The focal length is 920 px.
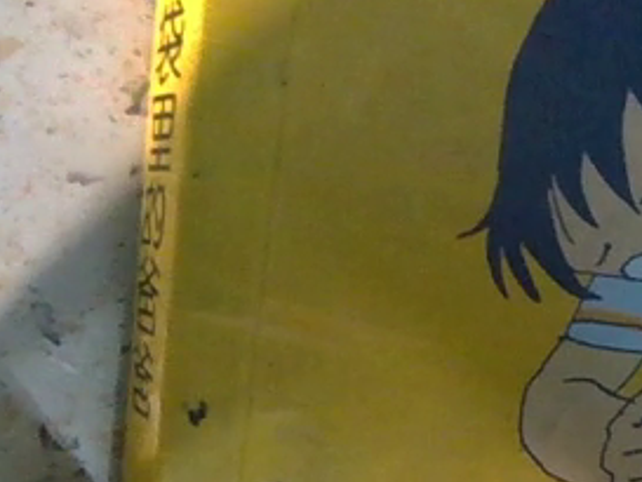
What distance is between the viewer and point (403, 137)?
0.077 m

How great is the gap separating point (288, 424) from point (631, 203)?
0.038 meters

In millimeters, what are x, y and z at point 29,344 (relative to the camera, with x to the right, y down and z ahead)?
(-26, 9, 84)

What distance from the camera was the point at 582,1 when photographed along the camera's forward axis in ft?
0.261

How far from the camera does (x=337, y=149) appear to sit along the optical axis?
0.076 m

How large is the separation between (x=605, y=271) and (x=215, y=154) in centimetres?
4.0

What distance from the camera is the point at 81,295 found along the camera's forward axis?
0.084m

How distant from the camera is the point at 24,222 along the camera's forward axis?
0.263 ft

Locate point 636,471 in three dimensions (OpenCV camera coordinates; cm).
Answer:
(3.3, 2.4, 9.5)

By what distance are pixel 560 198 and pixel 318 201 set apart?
2.4 centimetres

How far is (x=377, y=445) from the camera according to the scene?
8.5 centimetres

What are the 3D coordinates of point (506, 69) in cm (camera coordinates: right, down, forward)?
(1.6, -1.5, 7.9)

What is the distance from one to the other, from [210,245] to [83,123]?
0.64 inches

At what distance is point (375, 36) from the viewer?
0.074 metres

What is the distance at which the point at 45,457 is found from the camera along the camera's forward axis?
3.46 inches

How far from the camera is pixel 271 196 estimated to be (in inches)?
2.96
